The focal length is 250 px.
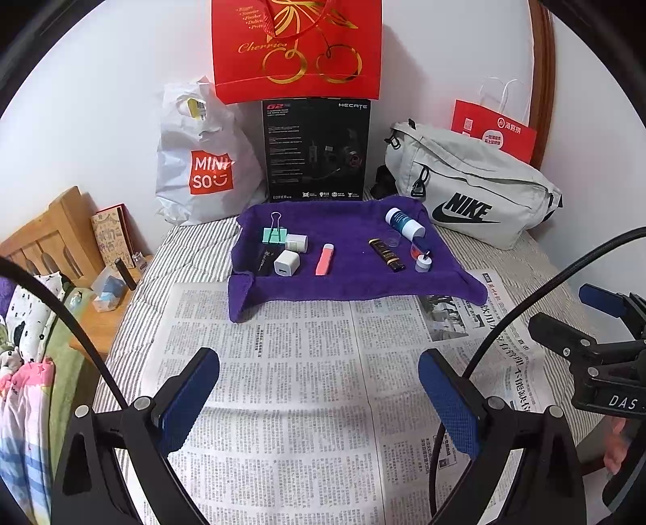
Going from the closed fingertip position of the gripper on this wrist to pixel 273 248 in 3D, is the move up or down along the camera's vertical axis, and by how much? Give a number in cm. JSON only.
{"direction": "up", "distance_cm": 8.7}

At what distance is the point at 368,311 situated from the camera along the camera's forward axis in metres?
0.321

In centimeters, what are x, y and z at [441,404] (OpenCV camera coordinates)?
(4.9, 5.0, 8.1)

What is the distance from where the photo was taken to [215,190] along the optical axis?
41.6cm

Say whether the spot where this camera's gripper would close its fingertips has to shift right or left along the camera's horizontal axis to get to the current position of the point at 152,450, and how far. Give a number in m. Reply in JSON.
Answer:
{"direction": "left", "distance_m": 0.044}

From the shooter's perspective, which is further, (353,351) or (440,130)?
(440,130)

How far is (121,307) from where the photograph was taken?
20.95 inches

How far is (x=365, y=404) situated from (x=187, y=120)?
0.461m

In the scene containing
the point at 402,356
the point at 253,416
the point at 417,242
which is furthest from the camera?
the point at 417,242

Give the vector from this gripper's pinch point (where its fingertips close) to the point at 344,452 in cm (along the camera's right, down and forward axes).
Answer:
(2.4, 12.8, 6.2)

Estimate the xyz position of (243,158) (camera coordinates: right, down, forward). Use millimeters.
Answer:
(-139, -224, 403)

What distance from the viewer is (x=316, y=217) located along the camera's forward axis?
0.464m

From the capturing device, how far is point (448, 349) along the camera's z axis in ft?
0.901

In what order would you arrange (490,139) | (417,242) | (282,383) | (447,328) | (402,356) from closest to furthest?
(282,383)
(402,356)
(447,328)
(417,242)
(490,139)

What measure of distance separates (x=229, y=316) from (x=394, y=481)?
0.269 metres

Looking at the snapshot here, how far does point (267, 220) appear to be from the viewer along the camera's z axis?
0.451 meters

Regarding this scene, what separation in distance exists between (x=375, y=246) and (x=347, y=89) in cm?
29.8

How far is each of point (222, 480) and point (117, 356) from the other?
0.757ft

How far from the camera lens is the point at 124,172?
50.7cm

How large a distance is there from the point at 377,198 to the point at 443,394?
1.764ft

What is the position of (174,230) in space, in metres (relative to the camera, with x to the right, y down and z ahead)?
(-0.317, -0.109, 0.470)

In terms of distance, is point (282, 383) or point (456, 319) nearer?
point (282, 383)

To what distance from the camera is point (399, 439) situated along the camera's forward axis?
0.199 meters

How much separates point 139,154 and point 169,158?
261 mm

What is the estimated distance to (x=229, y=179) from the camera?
40.7 cm

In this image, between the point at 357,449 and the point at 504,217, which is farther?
the point at 504,217

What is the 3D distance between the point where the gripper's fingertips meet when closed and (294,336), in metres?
0.171
